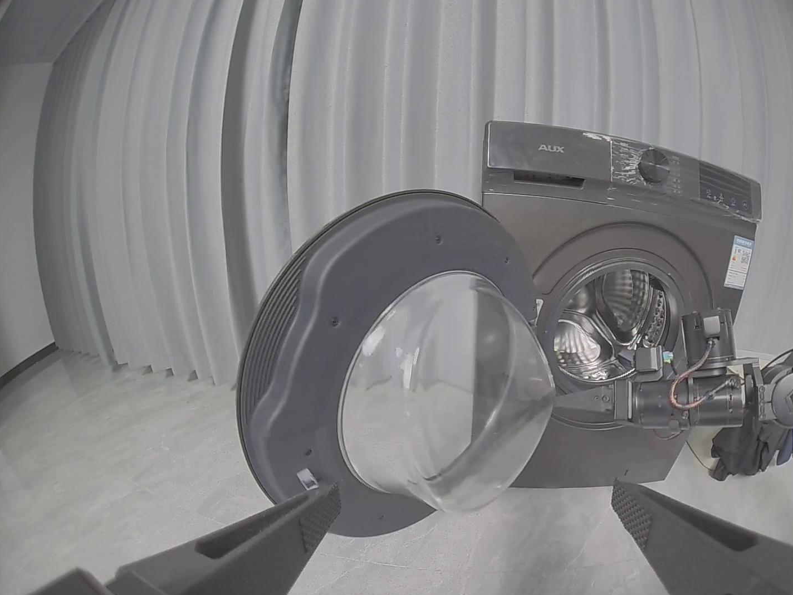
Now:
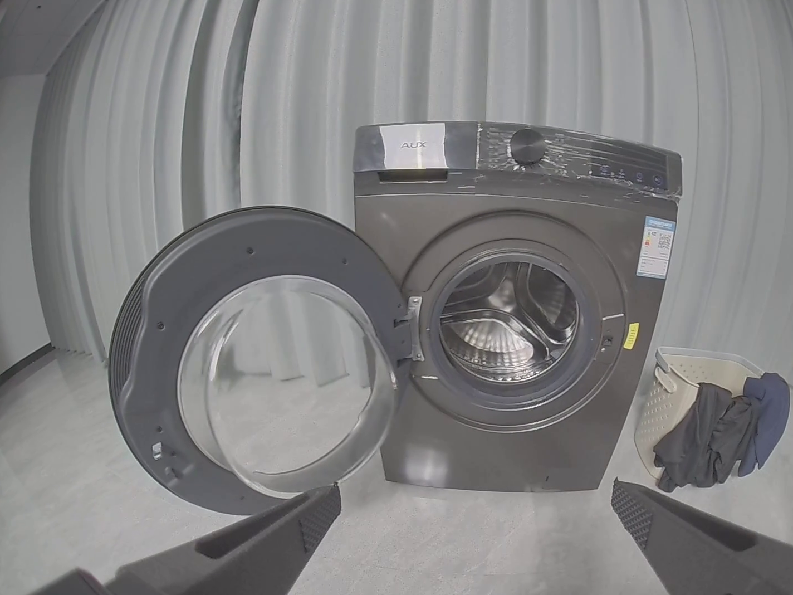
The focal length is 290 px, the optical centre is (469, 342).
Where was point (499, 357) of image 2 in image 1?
[573, 357]
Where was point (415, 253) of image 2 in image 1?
[545, 256]
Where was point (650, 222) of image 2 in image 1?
[737, 240]
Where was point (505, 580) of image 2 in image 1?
[604, 570]
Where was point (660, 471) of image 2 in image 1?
[714, 461]
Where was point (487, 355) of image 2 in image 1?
[563, 356]
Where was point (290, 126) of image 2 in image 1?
[352, 113]
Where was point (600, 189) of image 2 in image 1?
[705, 210]
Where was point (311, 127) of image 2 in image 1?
[373, 117]
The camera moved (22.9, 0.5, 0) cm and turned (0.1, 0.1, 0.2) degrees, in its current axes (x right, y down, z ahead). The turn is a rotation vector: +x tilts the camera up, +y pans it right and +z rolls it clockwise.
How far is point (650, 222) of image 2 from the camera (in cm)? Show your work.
Match in image 1: (737, 240)
Lens distortion: too large to triangulate
Depth ≈ 44.8 cm
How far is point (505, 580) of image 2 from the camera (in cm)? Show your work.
Match in image 1: (604, 570)
Lens distortion: too large to triangulate
Depth ≈ 51.3 cm
